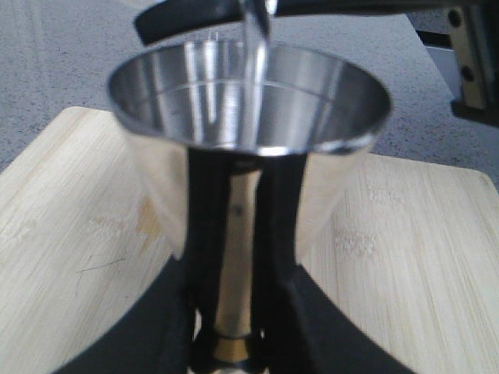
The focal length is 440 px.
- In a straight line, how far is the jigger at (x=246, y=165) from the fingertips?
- About 2.8 in.
